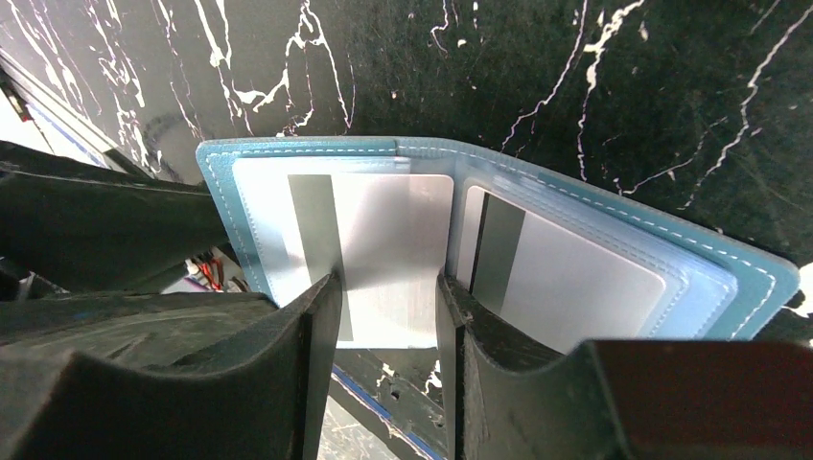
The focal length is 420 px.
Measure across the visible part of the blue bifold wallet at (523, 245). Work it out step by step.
Physical size ≈ 14.6 cm
Edge pixels: (230, 239), (760, 251)
Apparent size = √((760 − 230)² + (251 − 239)²) = 530 px
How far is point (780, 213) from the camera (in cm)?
8.2
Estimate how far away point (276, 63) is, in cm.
15.3
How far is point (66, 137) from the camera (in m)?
0.429
